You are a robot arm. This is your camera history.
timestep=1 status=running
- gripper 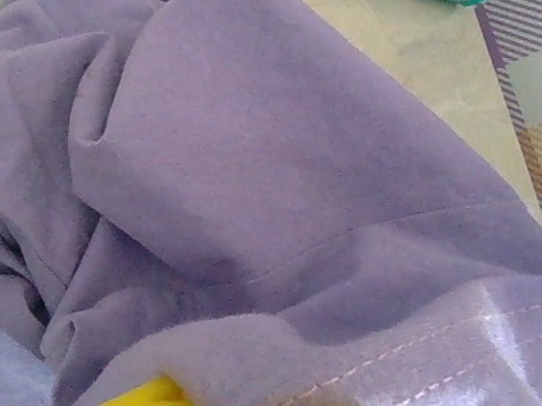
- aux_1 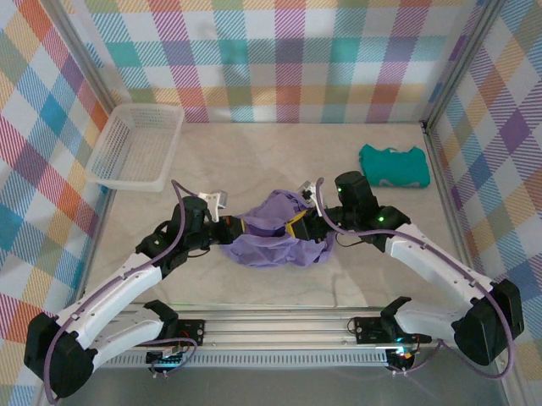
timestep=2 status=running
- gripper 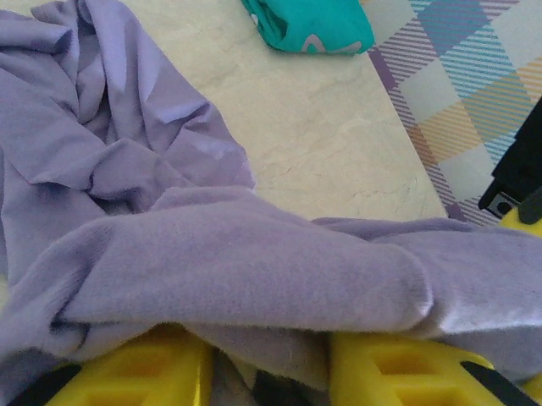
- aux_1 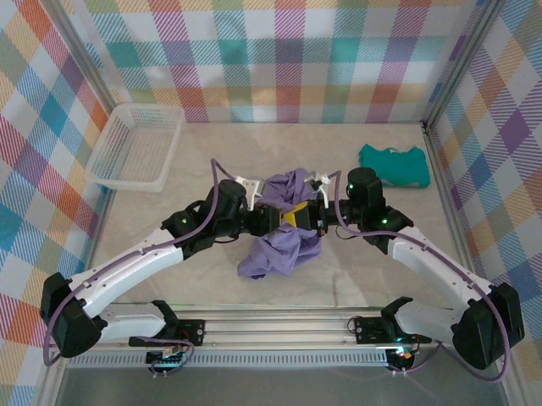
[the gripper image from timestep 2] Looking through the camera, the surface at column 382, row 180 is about 517 millimeters away.
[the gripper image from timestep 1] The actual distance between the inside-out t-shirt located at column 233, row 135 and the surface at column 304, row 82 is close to 32 millimeters.
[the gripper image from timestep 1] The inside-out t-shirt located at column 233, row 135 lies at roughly 181 millimeters from the camera.
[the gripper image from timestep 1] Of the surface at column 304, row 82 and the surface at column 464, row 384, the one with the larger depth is the surface at column 304, row 82.
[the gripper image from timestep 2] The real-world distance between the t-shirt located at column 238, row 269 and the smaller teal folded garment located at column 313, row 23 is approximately 479 millimeters.
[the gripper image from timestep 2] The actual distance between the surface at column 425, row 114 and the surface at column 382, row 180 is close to 228 millimeters.
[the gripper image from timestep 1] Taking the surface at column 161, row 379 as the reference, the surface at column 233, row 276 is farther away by 90 millimeters.
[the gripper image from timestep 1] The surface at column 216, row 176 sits 174 millimeters from the camera.
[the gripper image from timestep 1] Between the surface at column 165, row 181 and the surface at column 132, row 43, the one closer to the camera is the surface at column 165, row 181.
